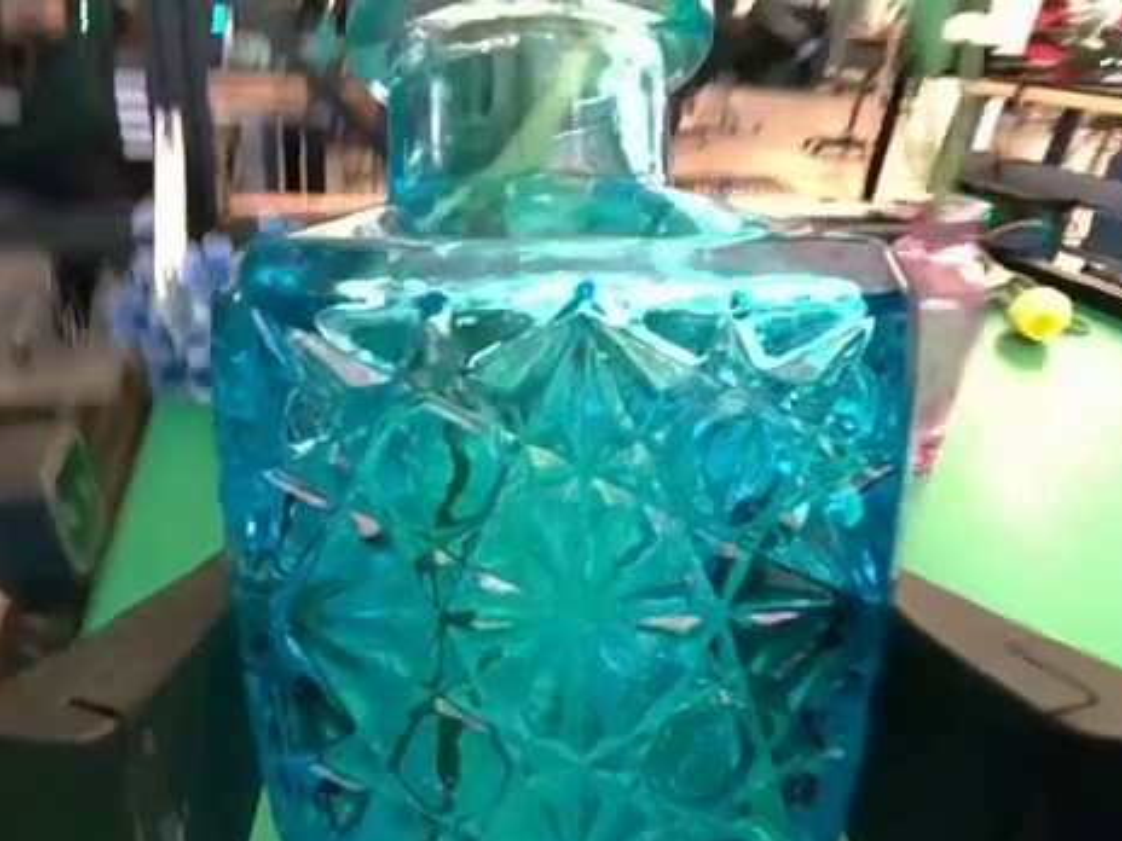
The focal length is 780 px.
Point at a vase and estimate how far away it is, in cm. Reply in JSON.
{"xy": [567, 375], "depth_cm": 6.4}
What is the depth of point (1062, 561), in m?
0.343
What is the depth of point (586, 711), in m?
0.071
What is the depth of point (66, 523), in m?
0.267
